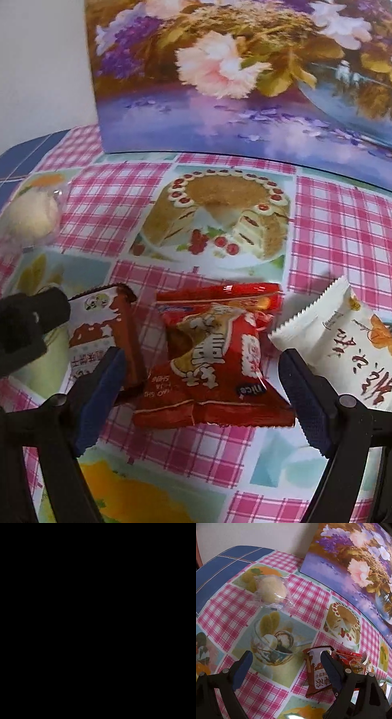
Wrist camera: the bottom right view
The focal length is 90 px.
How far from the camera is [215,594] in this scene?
0.16 meters

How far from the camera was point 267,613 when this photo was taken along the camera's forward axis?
0.17 metres

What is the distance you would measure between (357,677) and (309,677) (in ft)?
0.29

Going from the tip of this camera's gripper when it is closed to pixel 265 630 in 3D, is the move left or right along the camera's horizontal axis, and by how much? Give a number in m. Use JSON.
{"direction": "left", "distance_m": 0.038}

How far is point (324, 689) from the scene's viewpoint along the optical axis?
109mm

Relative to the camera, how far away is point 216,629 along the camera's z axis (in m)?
0.13

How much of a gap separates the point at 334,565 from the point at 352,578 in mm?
61

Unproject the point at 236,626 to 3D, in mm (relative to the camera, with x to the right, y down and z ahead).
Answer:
(-105, 8, 146)

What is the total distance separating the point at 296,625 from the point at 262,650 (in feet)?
0.25

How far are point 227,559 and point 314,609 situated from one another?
38.9cm

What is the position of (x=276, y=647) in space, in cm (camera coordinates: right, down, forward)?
(-2.8, 4.4, 14.7)

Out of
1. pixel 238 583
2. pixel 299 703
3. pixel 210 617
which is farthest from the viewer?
pixel 238 583

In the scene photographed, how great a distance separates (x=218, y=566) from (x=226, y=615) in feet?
0.84

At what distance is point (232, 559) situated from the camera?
0.24 m

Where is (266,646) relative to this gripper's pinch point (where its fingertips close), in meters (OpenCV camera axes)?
(-0.034, 0.000, 0.017)

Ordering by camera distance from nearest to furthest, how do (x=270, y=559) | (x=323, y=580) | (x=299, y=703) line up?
1. (x=299, y=703)
2. (x=323, y=580)
3. (x=270, y=559)

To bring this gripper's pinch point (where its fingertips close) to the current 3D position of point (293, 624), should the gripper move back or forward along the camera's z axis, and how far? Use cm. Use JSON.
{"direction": "forward", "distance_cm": 4.5}

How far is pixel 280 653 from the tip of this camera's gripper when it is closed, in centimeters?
2.2

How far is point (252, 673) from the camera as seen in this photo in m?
0.12

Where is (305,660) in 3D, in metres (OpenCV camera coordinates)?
(0.020, 0.066, 0.148)

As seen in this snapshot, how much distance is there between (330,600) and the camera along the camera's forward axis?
0.734 feet

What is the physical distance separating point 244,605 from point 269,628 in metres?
0.07

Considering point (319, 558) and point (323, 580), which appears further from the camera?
point (323, 580)

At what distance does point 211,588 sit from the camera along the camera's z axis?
169 mm

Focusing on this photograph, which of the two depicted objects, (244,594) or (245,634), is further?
(244,594)

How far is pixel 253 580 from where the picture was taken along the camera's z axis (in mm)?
204

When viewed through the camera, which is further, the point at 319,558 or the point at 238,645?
the point at 319,558
